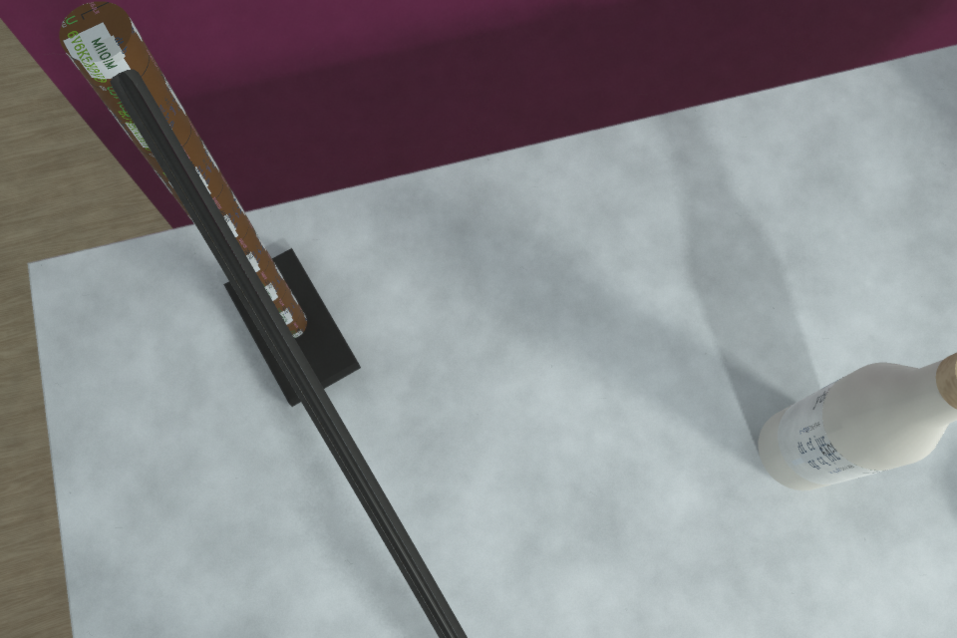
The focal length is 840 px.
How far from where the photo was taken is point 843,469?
512 millimetres

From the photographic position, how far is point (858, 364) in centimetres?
63.4

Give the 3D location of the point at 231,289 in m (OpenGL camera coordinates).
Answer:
(-0.185, 0.022, -0.627)

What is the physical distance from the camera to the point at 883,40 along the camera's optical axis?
123.2 centimetres

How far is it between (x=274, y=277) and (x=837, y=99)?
492mm

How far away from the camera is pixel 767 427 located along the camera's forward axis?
0.61 metres

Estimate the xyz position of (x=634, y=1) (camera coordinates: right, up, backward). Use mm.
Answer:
(182, 370, -978)

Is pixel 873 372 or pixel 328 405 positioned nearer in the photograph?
pixel 328 405

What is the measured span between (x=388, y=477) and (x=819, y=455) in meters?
0.29

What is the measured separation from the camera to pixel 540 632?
0.57 meters

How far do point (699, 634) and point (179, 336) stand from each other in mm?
431

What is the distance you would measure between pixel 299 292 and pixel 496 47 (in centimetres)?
49.6

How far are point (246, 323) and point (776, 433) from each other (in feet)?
1.27

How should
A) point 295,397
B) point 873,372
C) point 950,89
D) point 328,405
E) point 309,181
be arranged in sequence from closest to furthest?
point 328,405 < point 873,372 < point 295,397 < point 950,89 < point 309,181

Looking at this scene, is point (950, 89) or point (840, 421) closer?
point (840, 421)

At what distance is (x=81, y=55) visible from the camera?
11.38 inches

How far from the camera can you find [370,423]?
61.4 cm

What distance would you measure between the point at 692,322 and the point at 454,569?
256 mm

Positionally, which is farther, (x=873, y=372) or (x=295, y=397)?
(x=295, y=397)

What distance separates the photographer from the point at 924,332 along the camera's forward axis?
2.108ft

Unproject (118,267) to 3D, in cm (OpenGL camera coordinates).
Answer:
(-27.8, 4.0, -64.7)

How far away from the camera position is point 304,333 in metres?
0.62

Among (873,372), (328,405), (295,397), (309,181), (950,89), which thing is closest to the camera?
(328,405)
